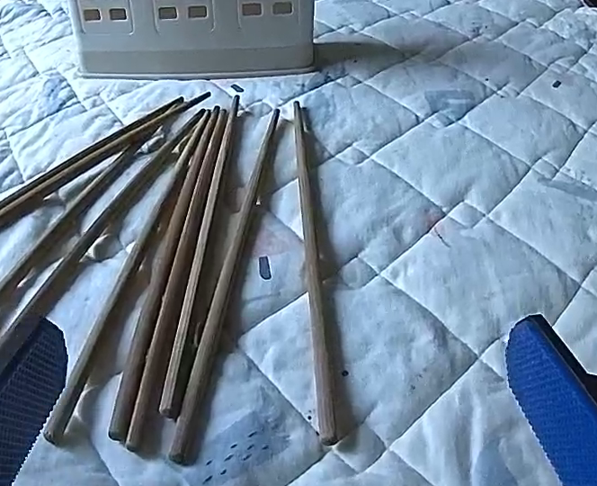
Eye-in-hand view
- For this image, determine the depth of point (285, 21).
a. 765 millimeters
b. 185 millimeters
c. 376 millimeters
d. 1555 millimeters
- c
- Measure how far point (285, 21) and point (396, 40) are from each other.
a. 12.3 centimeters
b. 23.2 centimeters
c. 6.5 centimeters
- a
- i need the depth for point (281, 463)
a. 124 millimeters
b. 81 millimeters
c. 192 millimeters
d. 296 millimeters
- c
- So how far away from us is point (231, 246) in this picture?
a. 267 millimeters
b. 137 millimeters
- a
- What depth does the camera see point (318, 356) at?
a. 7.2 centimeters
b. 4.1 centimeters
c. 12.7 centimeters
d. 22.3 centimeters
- d
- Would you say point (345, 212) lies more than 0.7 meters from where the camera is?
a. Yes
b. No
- b
